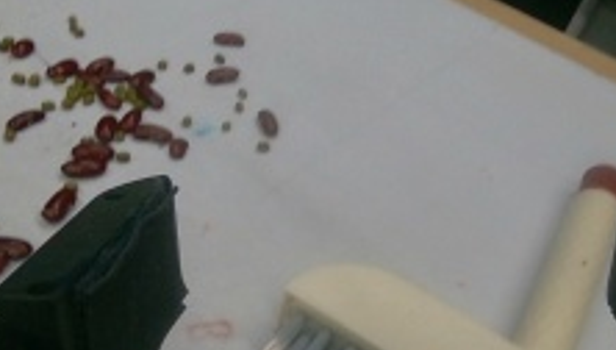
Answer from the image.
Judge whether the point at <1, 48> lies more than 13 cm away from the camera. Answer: yes
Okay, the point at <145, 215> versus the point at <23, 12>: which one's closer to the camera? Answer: the point at <145, 215>
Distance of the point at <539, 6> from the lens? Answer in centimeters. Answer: 171.5 cm
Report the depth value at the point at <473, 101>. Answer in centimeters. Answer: 35.0 cm
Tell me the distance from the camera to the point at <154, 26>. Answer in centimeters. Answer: 33.4 cm
